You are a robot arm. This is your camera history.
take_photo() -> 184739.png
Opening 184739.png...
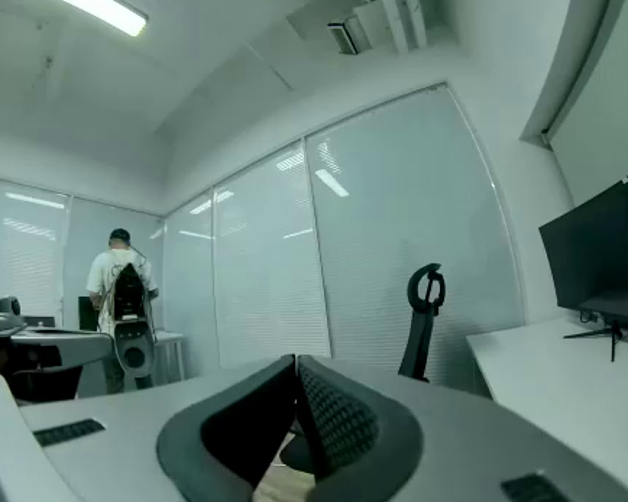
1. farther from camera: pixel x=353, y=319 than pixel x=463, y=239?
Yes
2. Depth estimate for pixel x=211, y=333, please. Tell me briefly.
Depth: 2.13 meters.
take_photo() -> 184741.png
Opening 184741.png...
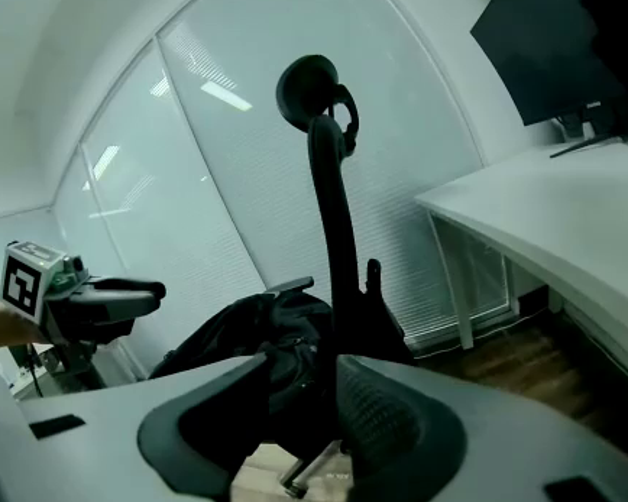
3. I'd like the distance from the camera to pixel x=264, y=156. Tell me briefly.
Around 1.03 meters.
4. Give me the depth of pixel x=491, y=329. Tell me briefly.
Approximately 1.01 meters.
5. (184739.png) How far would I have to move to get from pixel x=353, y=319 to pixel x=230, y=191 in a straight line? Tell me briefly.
approx 1.83 meters
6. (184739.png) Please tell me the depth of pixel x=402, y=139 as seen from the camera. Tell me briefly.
It's roughly 1.49 meters from the lens.
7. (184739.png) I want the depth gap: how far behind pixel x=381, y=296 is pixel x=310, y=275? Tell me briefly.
About 0.26 meters.
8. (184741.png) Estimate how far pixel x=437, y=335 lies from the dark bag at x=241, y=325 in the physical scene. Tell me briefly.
1.06 meters or so.
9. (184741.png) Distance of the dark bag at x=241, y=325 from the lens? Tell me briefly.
Somewhere near 0.54 meters.
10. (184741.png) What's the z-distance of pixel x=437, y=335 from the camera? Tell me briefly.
1.08 meters.
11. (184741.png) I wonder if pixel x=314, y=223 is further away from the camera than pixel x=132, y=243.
No
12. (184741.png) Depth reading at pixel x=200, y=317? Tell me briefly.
I'd estimate 1.45 meters.
